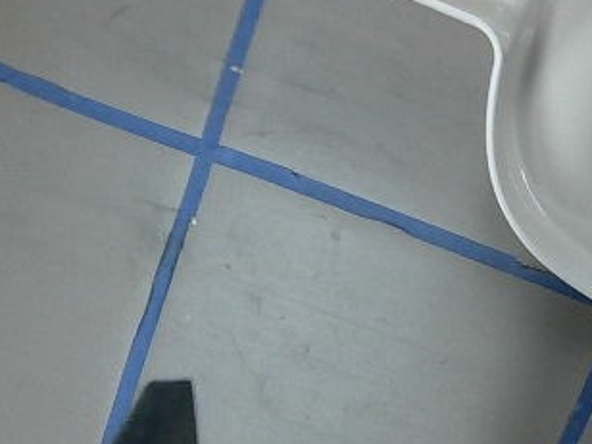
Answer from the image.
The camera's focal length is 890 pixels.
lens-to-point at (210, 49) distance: 18.5 inches
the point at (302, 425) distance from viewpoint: 19.1 inches
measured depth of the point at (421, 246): 18.2 inches
